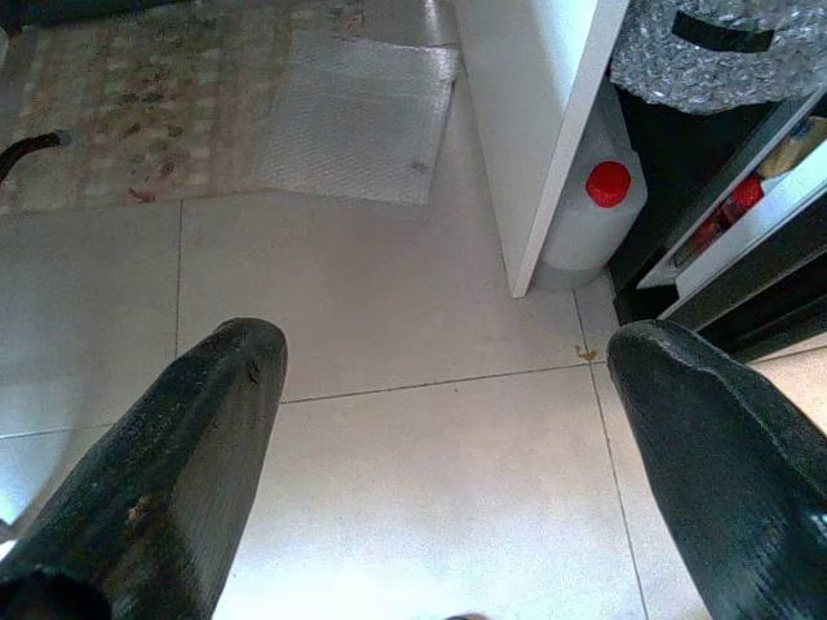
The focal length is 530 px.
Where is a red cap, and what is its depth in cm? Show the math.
Pixel: (610, 180)
Edges: (593, 200), (625, 168)
Apparent size = √((625 − 593)² + (200 − 168)²) = 45 px
Actual size ≈ 4.2 cm
Distance from the camera = focal length × actual size / apparent size = 530 × 4.2 / 45 = 49.5 cm
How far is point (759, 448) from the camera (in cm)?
6.4
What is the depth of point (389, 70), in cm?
85.8
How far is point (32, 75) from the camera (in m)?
0.910
